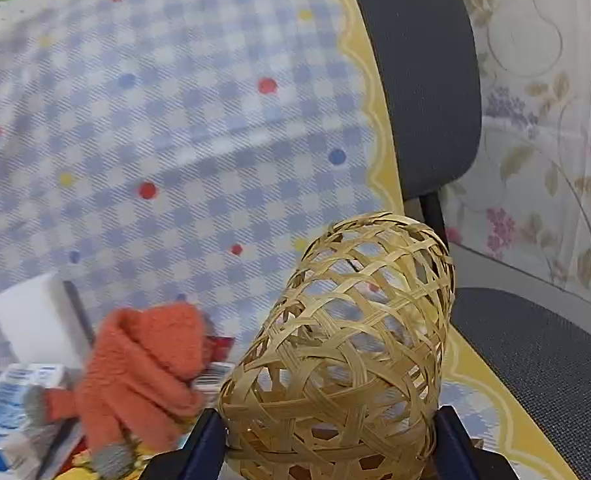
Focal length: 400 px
Q: I'd like the distance from the camera to the spot at <142, 170>.
1: 13.0 cm
2: 20.1 cm
3: 31.0 cm
A: 3
Q: depth from camera for the fuzzy orange knitted glove @ <146, 373>
1: 11.1 cm
2: 24.1 cm
3: 5.1 cm
4: 2.3 cm
A: 2
Q: Could you estimate how far the woven bamboo-strip basket @ <342, 373> is from the camera?
1: 10.1 cm
2: 16.7 cm
A: 1
Q: How far does the spot at <260, 164> lie from the point of view of this shot?
1: 32.8 cm
2: 11.1 cm
3: 19.1 cm
A: 1
